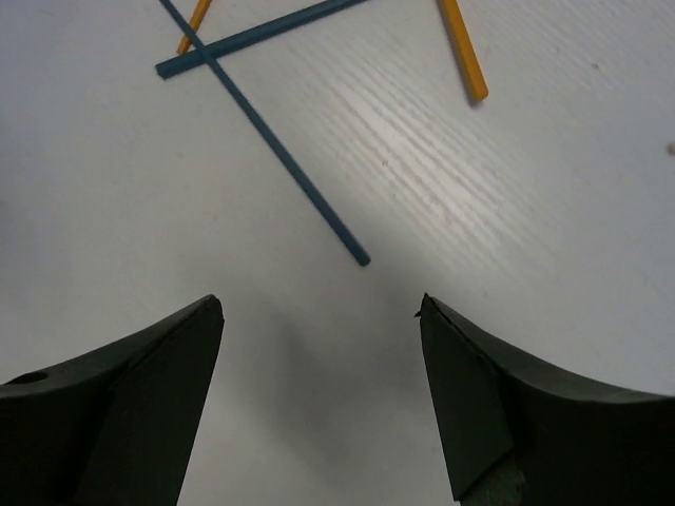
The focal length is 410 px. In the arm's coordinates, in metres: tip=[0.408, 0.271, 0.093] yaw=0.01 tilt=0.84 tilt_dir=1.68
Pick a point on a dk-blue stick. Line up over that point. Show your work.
Dk-blue stick: pixel (362, 257)
Where the gripper would land: (343, 281)
Gap right in the picture ≈ 0.010 m
Gap up in the picture ≈ 0.014 m
Picture right, in the arm's axes = (cos(yaw), sin(yaw)) = (cos(0.01), sin(0.01)) = (1.000, 0.010)
Picture up, in the arm's axes = (-sin(yaw), cos(yaw)) = (-0.010, 1.000)
Move = gap right × picture right + gap up × picture up = 0.010 × (1.000, 0.010) + 0.014 × (-0.010, 1.000) = (0.010, 0.014) m
New position = tip + move = (0.408, 0.271) + (0.010, 0.014) = (0.418, 0.285) m
Length of the move = √(0.010² + 0.014²) = 0.017 m
Lined up to begin with (within 0.02 m)? 0.017 < 0.02, so yes
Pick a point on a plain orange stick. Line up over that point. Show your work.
Plain orange stick: pixel (195, 26)
Where the gripper would land: (343, 281)
Gap right in the picture ≈ -0.082 m
Gap up in the picture ≈ 0.139 m
Picture right, in the arm's axes = (cos(yaw), sin(yaw)) = (cos(0.01), sin(0.01)) = (1.000, 0.010)
Picture up, in the arm's axes = (-sin(yaw), cos(yaw)) = (-0.010, 1.000)
Move = gap right × picture right + gap up × picture up = -0.082 × (1.000, 0.010) + 0.139 × (-0.010, 1.000) = (-0.083, 0.138) m
New position = tip + move = (0.408, 0.271) + (-0.083, 0.138) = (0.325, 0.409) m
Length of the move = √((-0.083)² + 0.138²) = 0.161 m
Lined up to begin with (within 0.02 m)? 0.161 ≥ 0.02, so no
